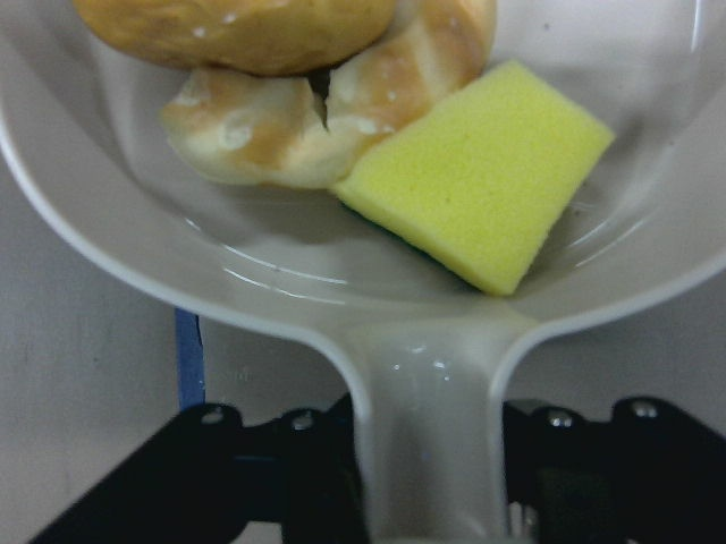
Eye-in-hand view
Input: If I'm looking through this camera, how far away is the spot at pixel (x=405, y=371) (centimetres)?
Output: 11.9 centimetres
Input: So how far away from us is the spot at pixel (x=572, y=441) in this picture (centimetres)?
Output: 10.6 centimetres
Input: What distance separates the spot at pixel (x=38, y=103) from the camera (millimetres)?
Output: 146 millimetres
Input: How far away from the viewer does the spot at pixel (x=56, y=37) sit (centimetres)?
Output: 15.9 centimetres
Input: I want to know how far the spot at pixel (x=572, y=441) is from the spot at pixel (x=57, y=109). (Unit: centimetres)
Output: 16.1 centimetres
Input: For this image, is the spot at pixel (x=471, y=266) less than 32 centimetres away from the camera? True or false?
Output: True
